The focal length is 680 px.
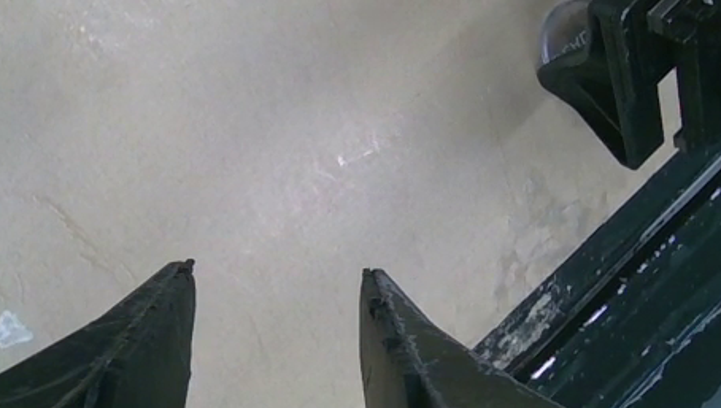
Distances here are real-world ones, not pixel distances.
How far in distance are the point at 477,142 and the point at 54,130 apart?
215mm

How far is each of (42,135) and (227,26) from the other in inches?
3.80

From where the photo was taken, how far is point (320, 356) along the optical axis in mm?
361

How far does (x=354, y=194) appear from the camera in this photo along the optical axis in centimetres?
35.2

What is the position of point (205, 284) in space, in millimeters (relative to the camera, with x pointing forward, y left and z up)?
(330, 76, -39)

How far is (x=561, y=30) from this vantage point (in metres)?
0.383

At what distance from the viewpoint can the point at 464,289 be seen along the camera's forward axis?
1.277 ft

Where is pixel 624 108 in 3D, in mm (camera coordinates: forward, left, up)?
(301, -114, 42)

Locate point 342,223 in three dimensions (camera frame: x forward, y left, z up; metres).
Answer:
(0.352, 0.010, -0.009)

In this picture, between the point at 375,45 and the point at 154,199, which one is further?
the point at 375,45

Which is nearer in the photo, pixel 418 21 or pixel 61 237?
pixel 61 237

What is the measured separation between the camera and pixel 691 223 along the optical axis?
444mm

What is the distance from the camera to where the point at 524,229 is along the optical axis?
39.8 centimetres

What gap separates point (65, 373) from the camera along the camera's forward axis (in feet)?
0.280

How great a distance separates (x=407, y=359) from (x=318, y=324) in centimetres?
26.7

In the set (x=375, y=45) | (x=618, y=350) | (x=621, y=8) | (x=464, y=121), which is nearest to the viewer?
(x=621, y=8)

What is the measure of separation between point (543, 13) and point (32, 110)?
0.878ft

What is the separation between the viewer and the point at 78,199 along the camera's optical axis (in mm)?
299

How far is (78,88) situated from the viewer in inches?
11.42

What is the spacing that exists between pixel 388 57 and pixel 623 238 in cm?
19.2

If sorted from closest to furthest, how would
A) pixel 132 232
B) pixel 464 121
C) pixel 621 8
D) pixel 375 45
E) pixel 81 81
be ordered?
pixel 621 8, pixel 81 81, pixel 132 232, pixel 375 45, pixel 464 121

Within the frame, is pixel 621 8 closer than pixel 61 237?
Yes

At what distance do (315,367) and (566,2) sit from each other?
0.793ft
